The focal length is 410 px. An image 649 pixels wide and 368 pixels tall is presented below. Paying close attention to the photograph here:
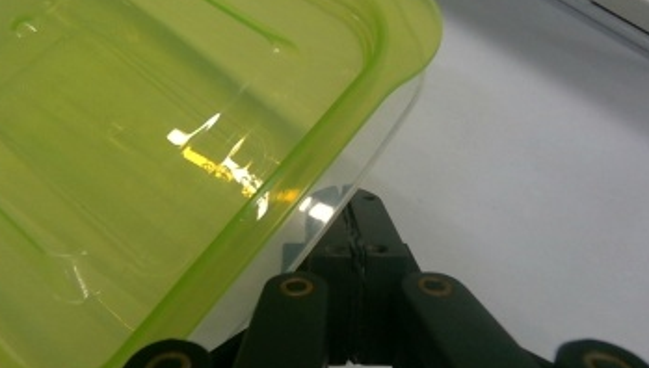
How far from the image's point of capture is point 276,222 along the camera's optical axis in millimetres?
110

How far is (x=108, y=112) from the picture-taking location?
13.5 cm

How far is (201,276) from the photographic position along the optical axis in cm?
10.6

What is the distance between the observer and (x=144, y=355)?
55mm

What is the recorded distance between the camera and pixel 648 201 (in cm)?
14.8

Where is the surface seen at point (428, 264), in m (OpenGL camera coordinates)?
(0.034, -0.027, -0.133)

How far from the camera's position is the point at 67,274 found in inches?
4.11

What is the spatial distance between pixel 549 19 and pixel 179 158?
15.7 cm

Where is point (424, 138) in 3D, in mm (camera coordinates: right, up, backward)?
(36, 16, -149)

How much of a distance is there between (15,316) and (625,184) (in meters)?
0.196

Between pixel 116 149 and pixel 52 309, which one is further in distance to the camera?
pixel 116 149

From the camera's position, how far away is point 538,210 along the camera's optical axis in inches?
5.64

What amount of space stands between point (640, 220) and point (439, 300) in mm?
121

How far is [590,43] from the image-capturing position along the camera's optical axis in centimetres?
16.9

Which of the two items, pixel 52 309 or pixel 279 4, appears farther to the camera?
pixel 279 4

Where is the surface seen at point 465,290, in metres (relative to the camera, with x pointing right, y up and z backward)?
(0.024, -0.019, -0.070)

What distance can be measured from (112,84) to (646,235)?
7.64 inches

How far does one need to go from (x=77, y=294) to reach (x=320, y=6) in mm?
134

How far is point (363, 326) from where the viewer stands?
77 millimetres

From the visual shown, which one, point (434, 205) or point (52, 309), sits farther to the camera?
point (434, 205)

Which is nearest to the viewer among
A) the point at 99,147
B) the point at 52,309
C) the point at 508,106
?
the point at 52,309

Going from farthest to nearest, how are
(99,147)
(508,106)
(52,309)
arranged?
(508,106) → (99,147) → (52,309)
